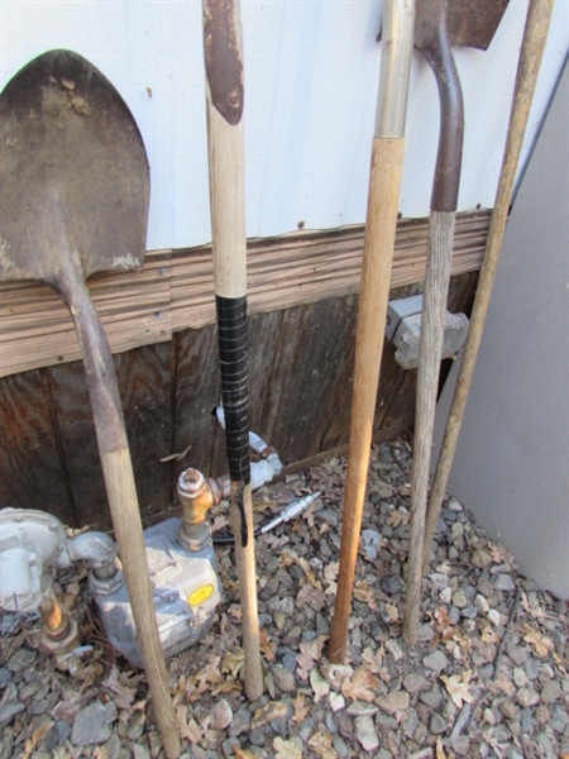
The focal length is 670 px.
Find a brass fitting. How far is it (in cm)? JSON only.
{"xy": [196, 507], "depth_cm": 101.1}
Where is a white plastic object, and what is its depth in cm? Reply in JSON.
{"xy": [412, 330], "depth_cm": 123.1}
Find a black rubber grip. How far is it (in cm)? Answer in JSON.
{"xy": [235, 383], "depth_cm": 84.8}
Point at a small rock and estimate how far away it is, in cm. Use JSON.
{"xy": [94, 724], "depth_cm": 106.2}
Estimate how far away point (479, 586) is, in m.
1.382
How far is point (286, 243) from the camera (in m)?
1.050
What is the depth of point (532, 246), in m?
1.237
